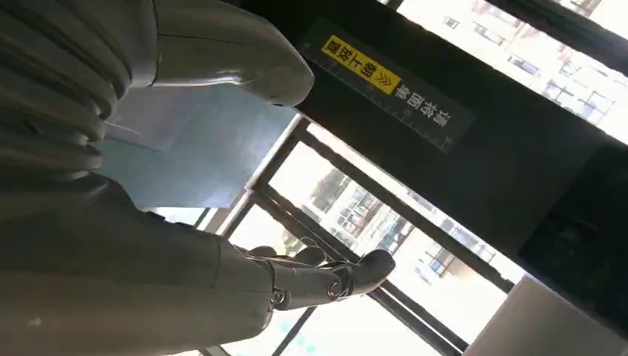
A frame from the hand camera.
depth from camera for the surface at <507, 48>
Give it in feet. Answer in a sentence.
Answer:
The surface at <507, 48> appears at a camera distance of 7.9 feet.
depth from camera for the surface at <555, 209>
Give it in feet. Answer in a sentence.
Answer:
The surface at <555, 209> appears at a camera distance of 1.0 feet.
depth from camera for the surface at <600, 294>
Give it in feet. Answer in a sentence.
Answer:
The surface at <600, 294> appears at a camera distance of 0.9 feet.
depth from camera for the surface at <304, 202>
Give it in feet. Answer in a sentence.
Answer:
The surface at <304, 202> appears at a camera distance of 8.4 feet.
depth from camera for the surface at <356, 320>
Give it in feet. Answer in a sentence.
Answer:
The surface at <356, 320> appears at a camera distance of 7.7 feet.
